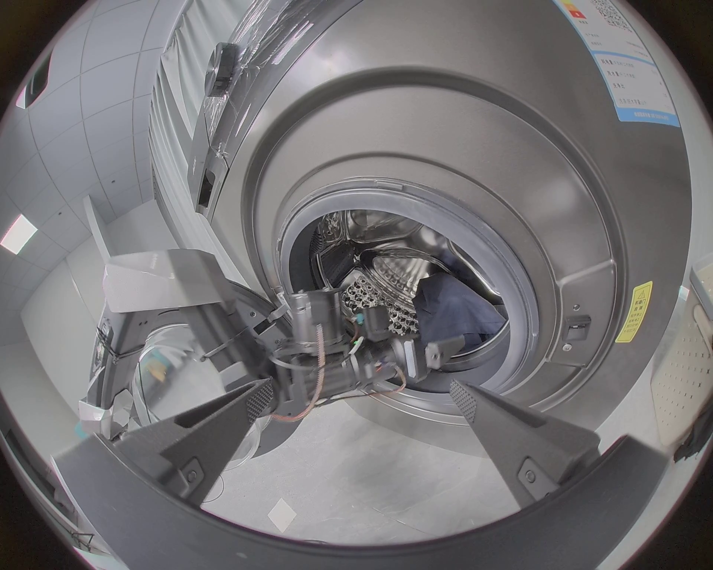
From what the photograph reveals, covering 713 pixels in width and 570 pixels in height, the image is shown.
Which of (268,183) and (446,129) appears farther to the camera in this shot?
(268,183)

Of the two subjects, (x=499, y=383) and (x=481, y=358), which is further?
(x=481, y=358)

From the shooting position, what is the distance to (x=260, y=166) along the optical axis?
0.17 meters

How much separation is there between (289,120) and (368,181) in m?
0.09

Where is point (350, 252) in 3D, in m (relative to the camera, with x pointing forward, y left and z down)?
(0.548, 0.019, -0.092)

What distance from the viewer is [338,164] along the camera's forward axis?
135 mm

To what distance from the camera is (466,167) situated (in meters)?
0.09

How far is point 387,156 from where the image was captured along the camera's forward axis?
0.11 m

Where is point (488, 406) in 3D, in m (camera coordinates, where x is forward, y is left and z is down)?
(0.061, -0.054, 0.050)

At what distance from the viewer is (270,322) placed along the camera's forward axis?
1.038 ft

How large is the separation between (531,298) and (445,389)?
20.5 centimetres

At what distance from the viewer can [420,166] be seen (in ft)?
0.35

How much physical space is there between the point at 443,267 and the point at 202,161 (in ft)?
1.68

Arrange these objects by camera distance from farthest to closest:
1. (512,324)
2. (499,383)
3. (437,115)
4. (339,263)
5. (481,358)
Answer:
(339,263) > (481,358) > (499,383) > (512,324) > (437,115)

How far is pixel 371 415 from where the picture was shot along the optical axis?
0.50 meters

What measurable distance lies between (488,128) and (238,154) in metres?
0.23

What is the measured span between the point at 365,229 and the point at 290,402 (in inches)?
17.45

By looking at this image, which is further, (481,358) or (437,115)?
(481,358)

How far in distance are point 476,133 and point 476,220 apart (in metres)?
0.05

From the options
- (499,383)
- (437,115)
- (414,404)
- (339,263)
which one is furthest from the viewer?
(339,263)

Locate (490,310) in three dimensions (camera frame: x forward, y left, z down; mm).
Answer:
(313, -247, 49)

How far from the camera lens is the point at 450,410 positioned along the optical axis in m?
0.26

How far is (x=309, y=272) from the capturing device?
0.31 meters
